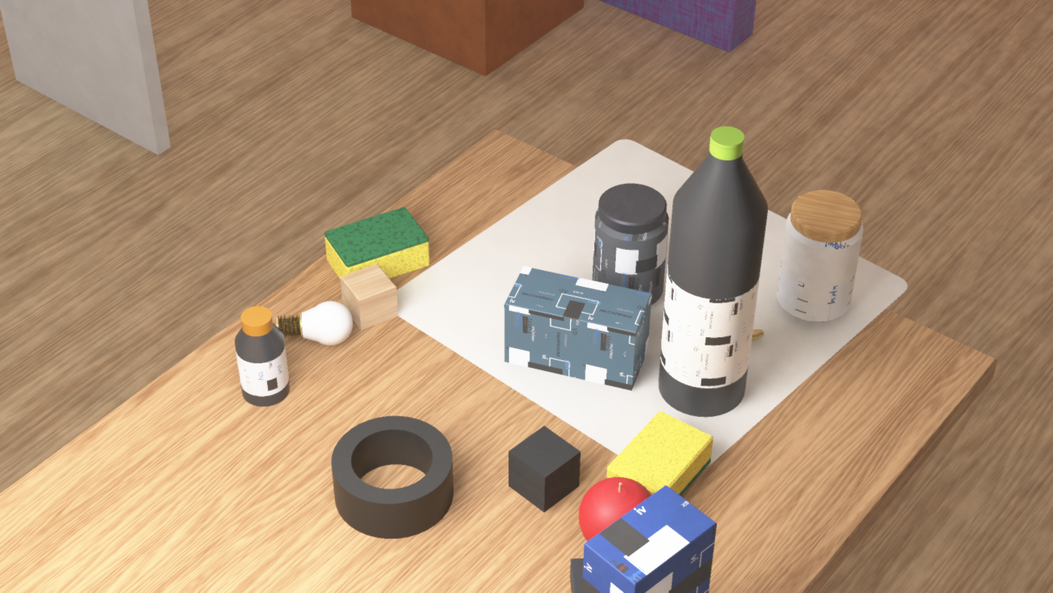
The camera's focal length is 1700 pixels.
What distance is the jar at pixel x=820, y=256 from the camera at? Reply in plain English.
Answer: Estimated at 1.74 meters.
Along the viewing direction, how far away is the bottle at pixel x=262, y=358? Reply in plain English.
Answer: I'd estimate 1.66 meters.
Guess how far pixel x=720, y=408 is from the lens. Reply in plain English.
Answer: It's 1.69 meters away.
